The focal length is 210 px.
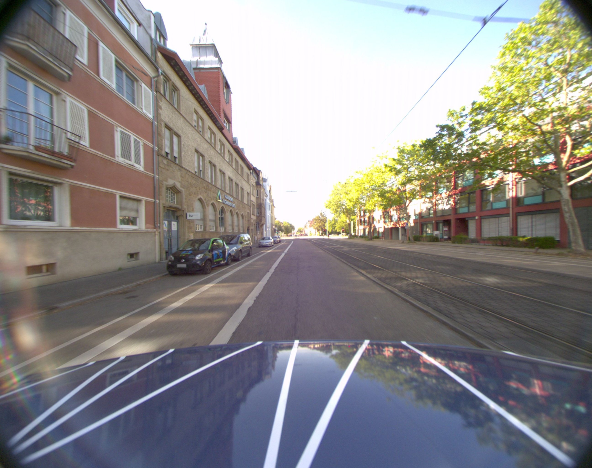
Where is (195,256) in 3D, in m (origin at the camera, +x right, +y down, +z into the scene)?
(-4.17, 0.83, 8.49)

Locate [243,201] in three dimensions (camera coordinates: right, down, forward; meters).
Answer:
(-8.26, -5.37, 31.77)

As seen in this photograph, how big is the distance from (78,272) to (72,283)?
427 millimetres

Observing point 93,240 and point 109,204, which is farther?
point 109,204

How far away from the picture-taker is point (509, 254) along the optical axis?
48.5ft

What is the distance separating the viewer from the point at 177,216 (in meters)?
14.6

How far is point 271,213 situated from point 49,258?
182ft

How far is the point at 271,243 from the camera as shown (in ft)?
92.1

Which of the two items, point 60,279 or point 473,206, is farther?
point 473,206

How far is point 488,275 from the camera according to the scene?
7238 mm

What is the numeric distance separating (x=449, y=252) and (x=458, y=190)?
49.3 feet

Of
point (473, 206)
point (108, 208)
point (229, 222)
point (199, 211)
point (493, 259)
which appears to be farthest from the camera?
point (473, 206)

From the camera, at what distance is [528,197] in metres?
19.8

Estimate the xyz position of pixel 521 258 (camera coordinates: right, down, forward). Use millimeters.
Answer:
(13831, 1361, 12823)

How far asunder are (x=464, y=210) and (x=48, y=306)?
34.3m

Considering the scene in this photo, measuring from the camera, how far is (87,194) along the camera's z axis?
8.11 m

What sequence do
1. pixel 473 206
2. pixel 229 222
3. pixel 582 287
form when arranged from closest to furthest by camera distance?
1. pixel 582 287
2. pixel 229 222
3. pixel 473 206

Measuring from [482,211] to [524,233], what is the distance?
15.5 ft

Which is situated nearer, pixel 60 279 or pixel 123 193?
pixel 60 279

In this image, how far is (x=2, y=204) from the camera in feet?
19.0

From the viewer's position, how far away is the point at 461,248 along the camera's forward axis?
2050cm

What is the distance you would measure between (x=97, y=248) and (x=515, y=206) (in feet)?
101

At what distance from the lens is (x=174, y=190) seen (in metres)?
14.1
